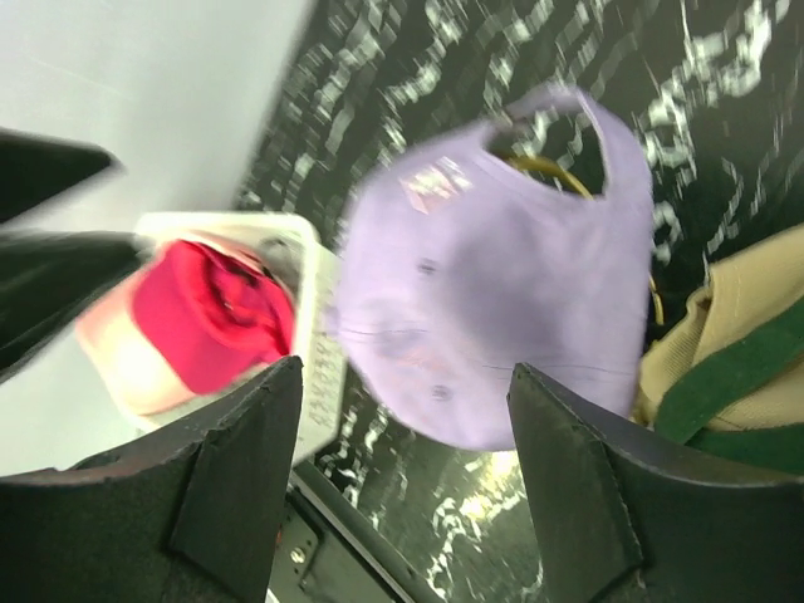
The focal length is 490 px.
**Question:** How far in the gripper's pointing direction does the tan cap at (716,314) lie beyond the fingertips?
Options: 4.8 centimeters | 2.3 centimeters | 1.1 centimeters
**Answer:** 2.3 centimeters

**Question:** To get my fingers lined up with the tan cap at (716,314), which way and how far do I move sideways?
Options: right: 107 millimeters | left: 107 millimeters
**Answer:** right: 107 millimeters

